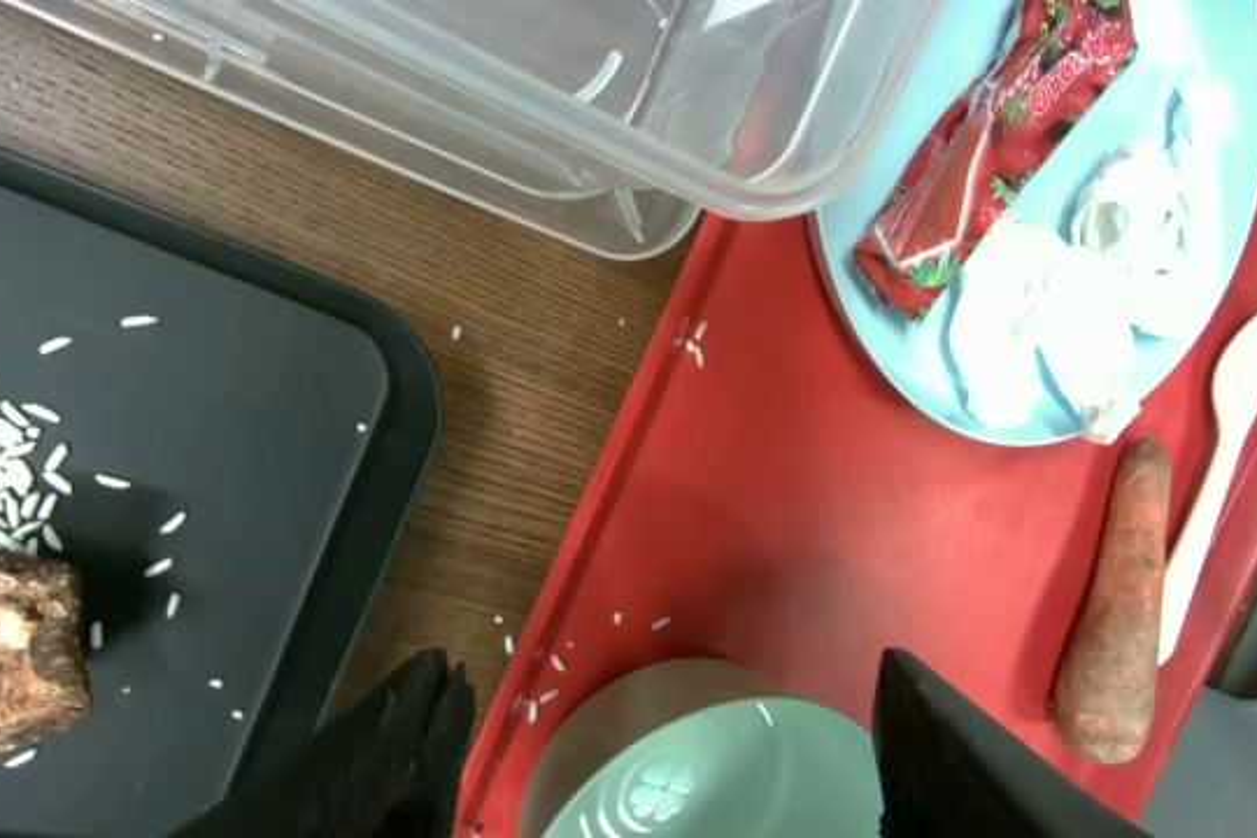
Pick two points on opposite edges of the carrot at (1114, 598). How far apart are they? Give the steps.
Physical span: about 12.2 cm
Edge pixels: (1098, 759), (1130, 444)
Span in pixels = sqrt((1130 - 1098)^2 + (759 - 444)^2) = 317 px
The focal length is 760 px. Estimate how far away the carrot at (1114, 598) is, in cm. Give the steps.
Depth = focal length * physical span / span in pixels = 760 * 12.2 / 317 = 29.2 cm
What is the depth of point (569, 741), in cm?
21.4
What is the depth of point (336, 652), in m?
0.196
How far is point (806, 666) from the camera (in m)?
0.260
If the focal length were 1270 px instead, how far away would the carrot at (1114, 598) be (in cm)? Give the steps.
Depth = focal length * physical span / span in pixels = 1270 * 12.2 / 317 = 48.9 cm
